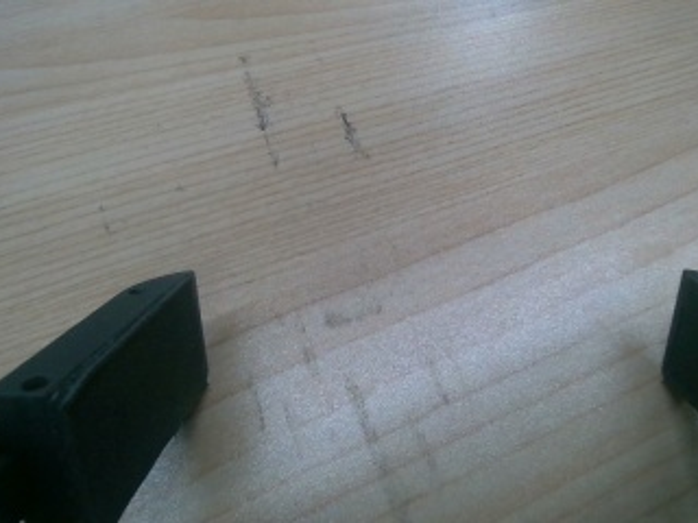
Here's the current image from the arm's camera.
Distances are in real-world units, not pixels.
**Let me check the distance from the spot at (413, 369) to the spot at (592, 238). Reply in plain English.**
Approximately 5.3 cm.

**which of the spot at (110, 428) and the spot at (337, 216) does the camera see from farther away
Reply in plain English.**
the spot at (337, 216)

**Is the spot at (395, 219) more than 20 cm from where the picture was taken? Yes or no?**
No.

**What distance separates the spot at (413, 369) from the camera? Reply in plain English.**
9.7 cm.

**Can you estimate how far the spot at (110, 428) is from the spot at (110, 42)? Reply in plain English.**
My estimate is 12.7 cm.

